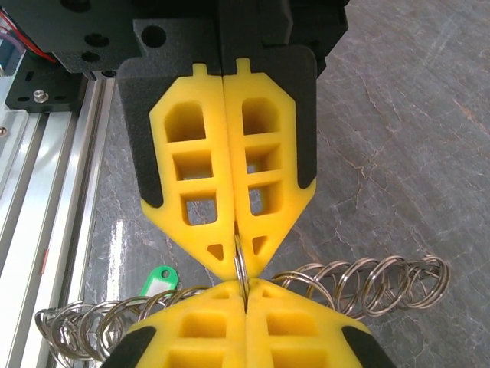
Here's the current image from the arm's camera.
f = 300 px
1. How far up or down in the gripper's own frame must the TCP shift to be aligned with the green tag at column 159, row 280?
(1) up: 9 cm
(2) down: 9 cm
(2) down: 9 cm
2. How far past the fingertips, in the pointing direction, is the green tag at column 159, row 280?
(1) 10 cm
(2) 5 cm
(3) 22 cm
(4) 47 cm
(1) 10 cm
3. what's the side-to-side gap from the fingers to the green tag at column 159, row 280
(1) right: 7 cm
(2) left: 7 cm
(2) left: 7 cm
